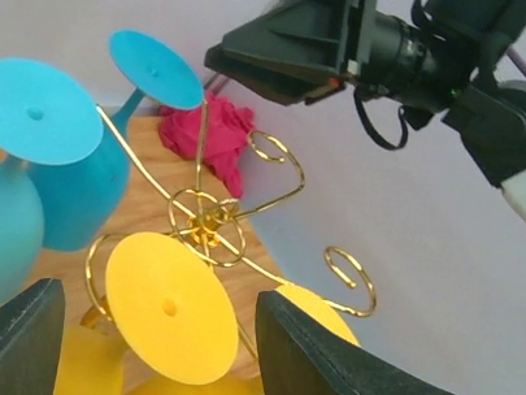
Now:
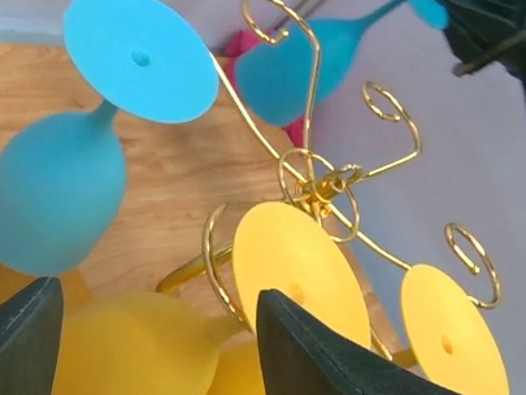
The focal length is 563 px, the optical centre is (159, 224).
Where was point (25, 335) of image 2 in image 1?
on the gripper
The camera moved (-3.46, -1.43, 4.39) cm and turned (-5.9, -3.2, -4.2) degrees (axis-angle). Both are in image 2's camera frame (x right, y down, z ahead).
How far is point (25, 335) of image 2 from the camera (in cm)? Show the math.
In image 1: it moves with the camera, so can't triangulate
Estimated depth ~ 11.0 cm
